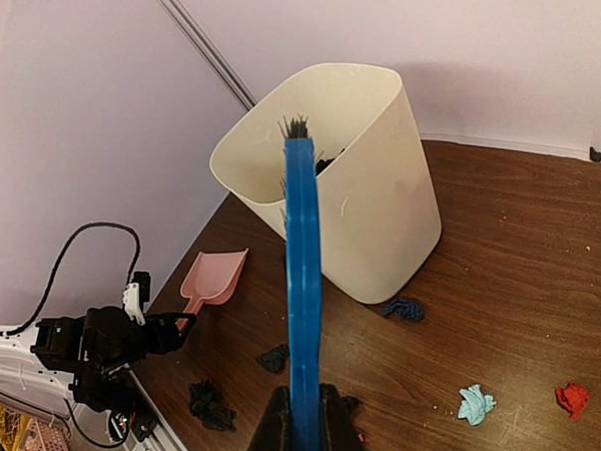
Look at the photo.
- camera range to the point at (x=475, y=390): 32.6 centimetres
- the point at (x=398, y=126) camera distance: 31.0 centimetres
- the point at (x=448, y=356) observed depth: 37.9 centimetres
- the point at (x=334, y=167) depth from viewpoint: 28.4 centimetres
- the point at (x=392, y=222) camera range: 36.7 centimetres
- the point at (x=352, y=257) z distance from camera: 36.5 centimetres
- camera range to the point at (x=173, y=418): 52.3 centimetres
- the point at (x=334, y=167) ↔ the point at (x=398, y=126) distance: 8.5 centimetres
